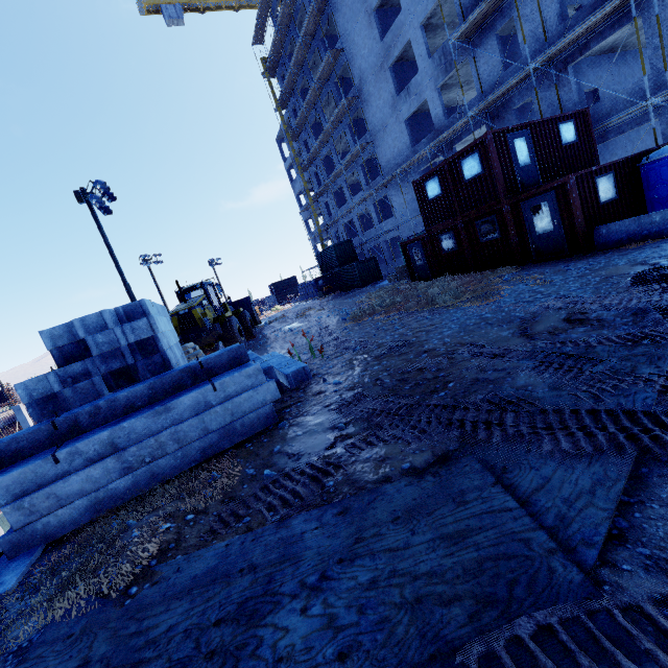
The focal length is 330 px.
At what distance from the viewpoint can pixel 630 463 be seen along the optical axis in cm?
270

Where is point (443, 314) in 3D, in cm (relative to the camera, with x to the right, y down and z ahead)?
(323, -57, 988)

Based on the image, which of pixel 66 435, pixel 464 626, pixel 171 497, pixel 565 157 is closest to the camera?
pixel 464 626

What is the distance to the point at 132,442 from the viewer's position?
5211mm

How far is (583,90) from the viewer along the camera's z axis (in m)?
17.2

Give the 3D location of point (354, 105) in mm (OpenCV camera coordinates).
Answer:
(1912, -21423, 31375)

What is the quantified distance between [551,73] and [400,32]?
41.3 feet

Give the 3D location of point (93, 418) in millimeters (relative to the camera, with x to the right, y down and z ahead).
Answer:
(-3956, 1382, 5492)

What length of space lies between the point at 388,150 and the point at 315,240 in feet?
77.7

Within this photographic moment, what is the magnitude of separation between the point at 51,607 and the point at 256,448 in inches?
106

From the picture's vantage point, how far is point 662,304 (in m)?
5.31

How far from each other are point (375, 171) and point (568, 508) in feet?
123

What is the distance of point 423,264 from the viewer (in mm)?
18656

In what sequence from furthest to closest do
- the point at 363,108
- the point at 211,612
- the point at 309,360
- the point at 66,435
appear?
the point at 363,108 → the point at 309,360 → the point at 66,435 → the point at 211,612

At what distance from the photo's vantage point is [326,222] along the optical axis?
4619 cm

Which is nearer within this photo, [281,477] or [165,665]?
[165,665]

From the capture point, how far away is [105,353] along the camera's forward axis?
21.0 ft

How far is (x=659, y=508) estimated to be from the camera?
2.37 metres

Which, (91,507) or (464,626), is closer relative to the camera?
(464,626)

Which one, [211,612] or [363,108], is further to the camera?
[363,108]

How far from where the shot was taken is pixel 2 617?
3469 mm

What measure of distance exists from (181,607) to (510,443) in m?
3.36

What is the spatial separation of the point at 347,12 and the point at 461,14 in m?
13.0
